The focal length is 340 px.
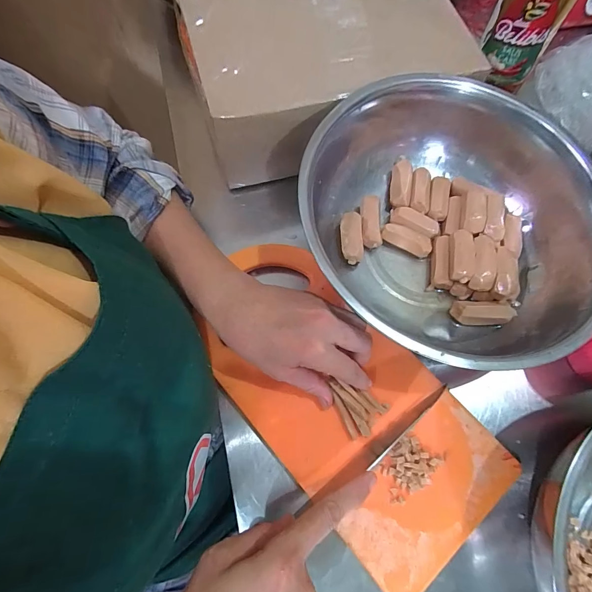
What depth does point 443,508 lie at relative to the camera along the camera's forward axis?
0.245 metres

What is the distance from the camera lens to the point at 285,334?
22.5 cm

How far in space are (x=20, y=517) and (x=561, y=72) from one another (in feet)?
2.047

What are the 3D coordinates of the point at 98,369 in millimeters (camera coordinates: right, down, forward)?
(-101, 38, 177)

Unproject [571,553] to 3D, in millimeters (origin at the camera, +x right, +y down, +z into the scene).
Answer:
(215, 200, 240)

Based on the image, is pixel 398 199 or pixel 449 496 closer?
pixel 449 496

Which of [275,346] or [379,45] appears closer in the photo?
[275,346]

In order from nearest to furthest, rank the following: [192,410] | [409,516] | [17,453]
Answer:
[17,453], [192,410], [409,516]

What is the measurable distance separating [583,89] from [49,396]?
0.593 m

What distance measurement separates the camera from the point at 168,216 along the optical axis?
284 mm

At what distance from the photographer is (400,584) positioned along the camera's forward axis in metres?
0.227

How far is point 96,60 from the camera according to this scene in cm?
70.9

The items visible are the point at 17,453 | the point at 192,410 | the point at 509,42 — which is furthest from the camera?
the point at 509,42

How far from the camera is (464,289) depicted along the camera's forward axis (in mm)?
307

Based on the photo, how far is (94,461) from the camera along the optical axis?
6.68 inches

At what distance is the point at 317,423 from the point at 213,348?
108 millimetres

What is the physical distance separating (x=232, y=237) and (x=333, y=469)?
24.7 centimetres

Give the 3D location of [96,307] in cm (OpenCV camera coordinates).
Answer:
(-9.4, 0.6, 16.5)

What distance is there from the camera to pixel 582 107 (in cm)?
40.3

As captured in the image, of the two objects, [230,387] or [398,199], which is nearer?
[230,387]

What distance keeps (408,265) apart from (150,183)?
0.239 m

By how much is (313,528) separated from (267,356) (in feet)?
0.352

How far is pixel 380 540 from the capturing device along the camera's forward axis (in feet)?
0.783
